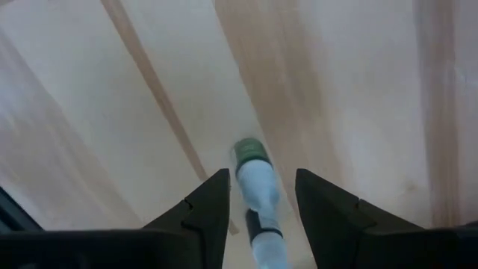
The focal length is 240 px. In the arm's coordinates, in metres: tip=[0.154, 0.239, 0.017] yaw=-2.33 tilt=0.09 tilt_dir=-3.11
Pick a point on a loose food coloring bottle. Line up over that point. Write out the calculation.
Loose food coloring bottle: at (254, 176)
Where the gripper would land: (262, 172)
Error right in the picture ≈ -0.003 m
Error up in the picture ≈ -0.001 m
Picture right, in the arm's axes = (cos(yaw), sin(yaw)) = (cos(-2.33), sin(-2.33)) = (-0.688, -0.725)
Picture up, in the arm's axes = (-sin(yaw), cos(yaw)) = (0.725, -0.688)
Move = error right × picture right + error up × picture up = -0.003 × (-0.688, -0.725) + (-0.001) × (0.725, -0.688) = (0.001, 0.003) m
Goal = tip + move = (0.154, 0.239) + (0.001, 0.003) = (0.155, 0.242) m
Length of the move = √(0.001² + 0.003²) = 0.003 m
Lined up before moving (within 0.02 m)? 0.003 < 0.02, so yes
